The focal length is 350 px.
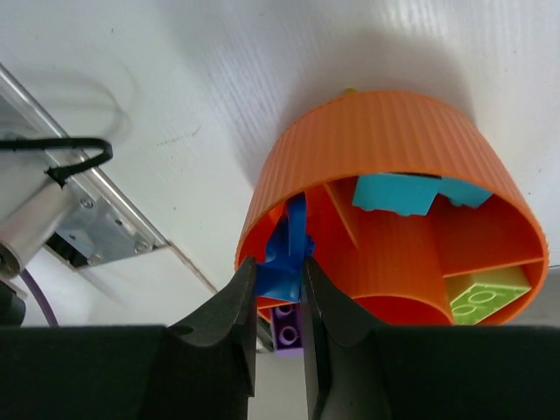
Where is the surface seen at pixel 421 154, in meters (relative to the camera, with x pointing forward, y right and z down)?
(0.130, 0.051, -0.023)

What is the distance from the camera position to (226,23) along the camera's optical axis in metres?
0.183

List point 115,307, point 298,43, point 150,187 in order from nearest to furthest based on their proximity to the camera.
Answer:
point 298,43, point 150,187, point 115,307

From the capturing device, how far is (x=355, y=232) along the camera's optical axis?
0.539 ft

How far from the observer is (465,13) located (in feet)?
0.549

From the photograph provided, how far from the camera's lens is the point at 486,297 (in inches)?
6.64

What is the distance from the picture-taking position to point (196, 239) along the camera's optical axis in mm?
312

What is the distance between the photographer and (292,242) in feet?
0.460

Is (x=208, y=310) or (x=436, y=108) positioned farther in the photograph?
(x=436, y=108)

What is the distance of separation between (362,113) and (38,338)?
0.498ft

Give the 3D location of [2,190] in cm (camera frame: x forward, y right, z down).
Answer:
(21.7, -18.2, -1.5)

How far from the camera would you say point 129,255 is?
0.298m

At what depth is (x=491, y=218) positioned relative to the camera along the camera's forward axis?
16.5cm

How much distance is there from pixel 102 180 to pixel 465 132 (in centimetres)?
25.5

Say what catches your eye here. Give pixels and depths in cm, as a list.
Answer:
- yellow-green brick [480, 293]: 16.7 cm
- purple brick [288, 327]: 16.9 cm
- orange bowl [386, 131]: 14.4 cm
- blue brick [296, 229]: 14.1 cm

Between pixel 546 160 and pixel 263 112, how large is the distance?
0.182 m

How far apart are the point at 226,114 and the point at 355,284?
0.137 m

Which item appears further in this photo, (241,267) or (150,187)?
(150,187)
